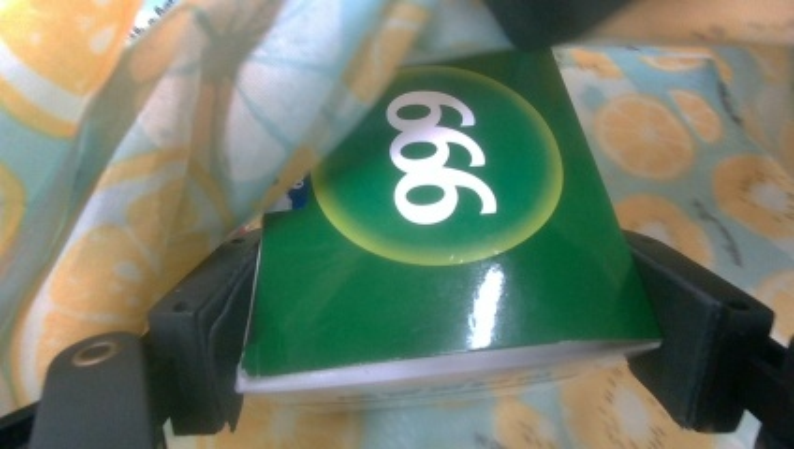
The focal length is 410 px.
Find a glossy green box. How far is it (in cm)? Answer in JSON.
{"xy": [441, 253], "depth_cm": 6.8}
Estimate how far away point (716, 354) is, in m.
0.06
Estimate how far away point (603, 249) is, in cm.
7.2
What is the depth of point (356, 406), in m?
0.14
